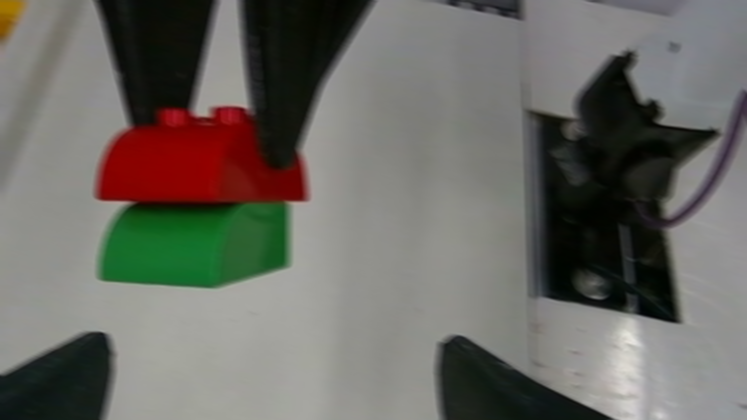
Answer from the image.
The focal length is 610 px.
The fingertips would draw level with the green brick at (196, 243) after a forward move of 1.0 cm.
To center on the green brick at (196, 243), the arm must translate left.
